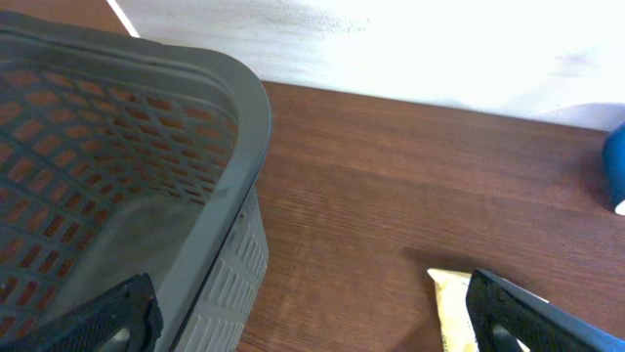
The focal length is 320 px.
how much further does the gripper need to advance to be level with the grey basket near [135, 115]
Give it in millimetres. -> approx. 210mm
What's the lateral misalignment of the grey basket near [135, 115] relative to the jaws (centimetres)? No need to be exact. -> left: 16cm
